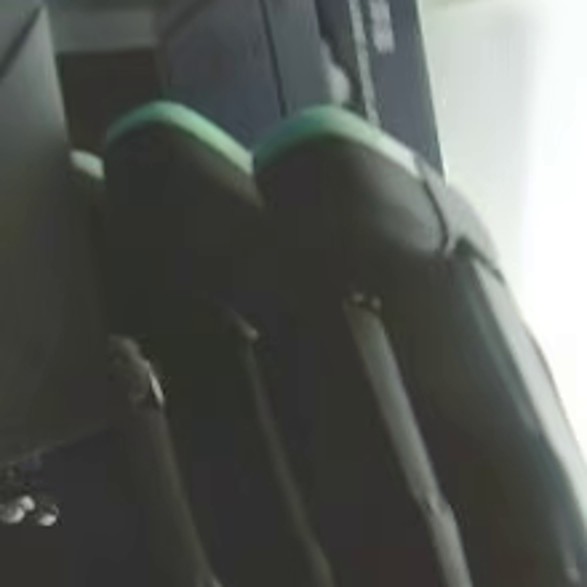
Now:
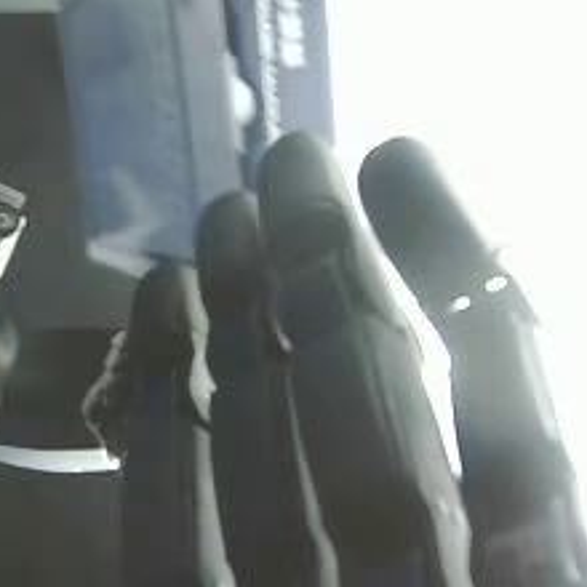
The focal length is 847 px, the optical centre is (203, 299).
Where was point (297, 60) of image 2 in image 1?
[388, 44]
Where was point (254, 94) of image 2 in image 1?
[350, 79]
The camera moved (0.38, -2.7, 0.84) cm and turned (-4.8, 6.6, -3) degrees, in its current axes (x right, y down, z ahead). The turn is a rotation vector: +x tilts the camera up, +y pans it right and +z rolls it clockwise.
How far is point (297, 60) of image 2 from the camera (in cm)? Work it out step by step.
Match in image 1: (388, 44)
Lens distortion: small
With the camera's turn undone = (388, 44) rotated by (4.8, -6.6, 3) degrees = (307, -22)
Parallax in y = -22 - 60 = -82 px
Pixels from centre = -22 - 299 = -321 px
Depth = (focal length × move down - pixels from centre × move ahead) / parallax = (847 × (-2.7) - (-321) × 0.84) / (-82) = (-2286.9 - (-269.64)) / (-82) = -2017.26 / (-82) = 24.6 cm
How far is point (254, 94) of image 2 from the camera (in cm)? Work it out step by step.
Match in image 1: (350, 79)
Lens distortion: small
With the camera's turn undone = (350, 79) rotated by (4.8, -6.6, 3) degrees = (267, 11)
Parallax in y = 11 - 94 = -83 px
Pixels from centre = 11 - 299 = -288 px
Depth = (focal length × move down - pixels from centre × move ahead) / parallax = (847 × (-2.7) - (-288) × 0.84) / (-83) = (-2286.9 - (-241.92)) / (-83) = -2044.98 / (-83) = 24.6 cm
